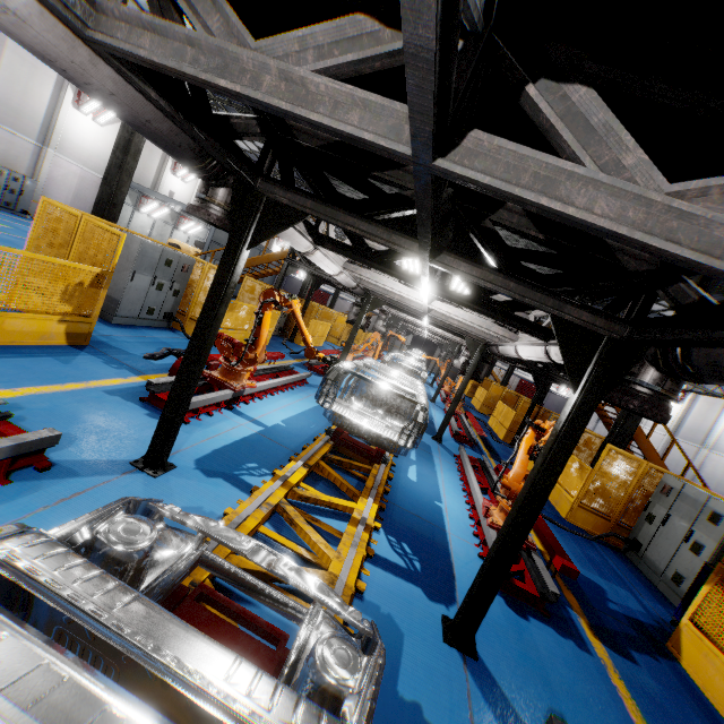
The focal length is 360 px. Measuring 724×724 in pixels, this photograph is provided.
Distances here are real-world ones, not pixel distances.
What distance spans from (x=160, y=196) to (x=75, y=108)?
6.23 m

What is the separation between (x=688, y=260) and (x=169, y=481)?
15.9ft

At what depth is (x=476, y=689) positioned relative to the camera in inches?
129

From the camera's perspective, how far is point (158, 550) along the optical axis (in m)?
2.26

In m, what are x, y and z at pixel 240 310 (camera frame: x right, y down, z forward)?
(-3.94, -1.67, 11.73)

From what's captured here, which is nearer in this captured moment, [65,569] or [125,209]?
[65,569]

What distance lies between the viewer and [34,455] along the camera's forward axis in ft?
11.6

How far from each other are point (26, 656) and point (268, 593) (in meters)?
2.01

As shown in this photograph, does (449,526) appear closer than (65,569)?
No

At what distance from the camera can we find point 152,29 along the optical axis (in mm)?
1898

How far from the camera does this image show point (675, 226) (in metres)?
1.53

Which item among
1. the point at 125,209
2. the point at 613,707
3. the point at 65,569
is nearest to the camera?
the point at 65,569

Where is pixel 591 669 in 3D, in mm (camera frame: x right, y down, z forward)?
(2657, 3563, 4199)

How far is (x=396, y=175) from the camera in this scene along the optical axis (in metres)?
3.68

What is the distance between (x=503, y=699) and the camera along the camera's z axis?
3285mm

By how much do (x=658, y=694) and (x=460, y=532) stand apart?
2811 millimetres

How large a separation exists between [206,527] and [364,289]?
8993mm

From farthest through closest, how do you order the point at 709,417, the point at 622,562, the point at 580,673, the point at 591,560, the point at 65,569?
the point at 709,417
the point at 622,562
the point at 591,560
the point at 580,673
the point at 65,569

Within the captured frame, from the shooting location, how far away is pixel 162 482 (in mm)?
4117

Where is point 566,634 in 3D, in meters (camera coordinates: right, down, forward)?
(2.62, 3.49, 4.64)

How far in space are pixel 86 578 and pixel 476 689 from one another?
3.53 metres

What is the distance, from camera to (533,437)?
20.3 ft
